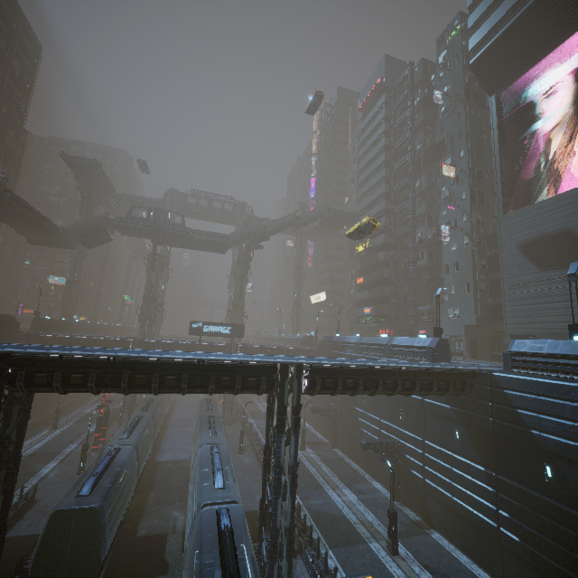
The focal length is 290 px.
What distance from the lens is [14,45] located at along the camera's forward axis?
45.3 meters

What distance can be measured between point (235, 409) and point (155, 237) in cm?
3287

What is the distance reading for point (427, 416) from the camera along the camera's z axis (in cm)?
2334

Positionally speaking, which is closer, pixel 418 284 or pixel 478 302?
pixel 478 302

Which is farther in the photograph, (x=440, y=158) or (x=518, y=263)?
(x=440, y=158)

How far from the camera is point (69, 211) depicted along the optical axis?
7488cm

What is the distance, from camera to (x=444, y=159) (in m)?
41.2

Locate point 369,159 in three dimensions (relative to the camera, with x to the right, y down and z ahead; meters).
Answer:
(15.59, -25.00, 55.75)

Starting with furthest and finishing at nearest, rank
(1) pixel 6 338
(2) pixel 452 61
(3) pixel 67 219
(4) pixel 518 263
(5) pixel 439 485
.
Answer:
1. (3) pixel 67 219
2. (2) pixel 452 61
3. (1) pixel 6 338
4. (4) pixel 518 263
5. (5) pixel 439 485

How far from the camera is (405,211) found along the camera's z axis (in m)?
48.5

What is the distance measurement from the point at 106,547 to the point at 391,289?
140ft

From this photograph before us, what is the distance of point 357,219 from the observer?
58.6m

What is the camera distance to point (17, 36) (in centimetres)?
4525

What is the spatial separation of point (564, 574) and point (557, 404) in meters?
7.92

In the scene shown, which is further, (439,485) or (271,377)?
(439,485)

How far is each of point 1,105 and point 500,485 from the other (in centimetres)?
7325

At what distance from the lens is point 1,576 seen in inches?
601

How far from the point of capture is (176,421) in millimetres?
47281

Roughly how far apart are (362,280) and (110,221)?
144ft

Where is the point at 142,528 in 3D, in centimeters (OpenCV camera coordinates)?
(-1078, 1762, 2123)

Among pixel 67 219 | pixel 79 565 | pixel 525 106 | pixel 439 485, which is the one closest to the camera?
pixel 79 565

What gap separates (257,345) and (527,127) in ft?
173

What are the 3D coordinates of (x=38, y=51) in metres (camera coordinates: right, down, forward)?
(-44.25, -41.86, 51.03)
